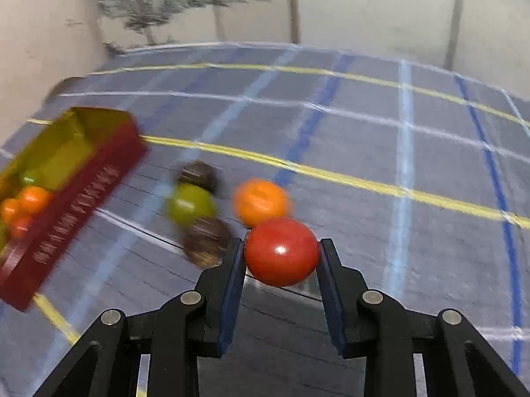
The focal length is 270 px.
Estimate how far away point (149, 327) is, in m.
0.068
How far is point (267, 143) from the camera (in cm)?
27.2
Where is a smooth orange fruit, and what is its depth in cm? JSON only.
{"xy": [258, 200], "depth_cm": 18.5}
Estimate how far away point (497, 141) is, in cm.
25.5
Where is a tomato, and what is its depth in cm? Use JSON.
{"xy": [280, 248], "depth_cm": 10.2}
